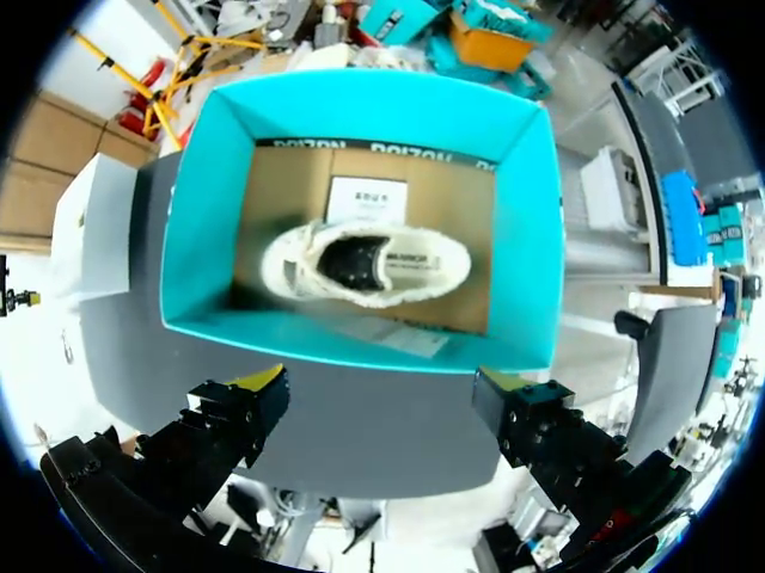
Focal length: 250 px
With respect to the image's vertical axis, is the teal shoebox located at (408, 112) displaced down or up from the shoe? up
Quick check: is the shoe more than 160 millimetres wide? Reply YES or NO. NO
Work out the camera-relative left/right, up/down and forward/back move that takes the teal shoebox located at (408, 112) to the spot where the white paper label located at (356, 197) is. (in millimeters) left: 66, down: 82 and forward: 89
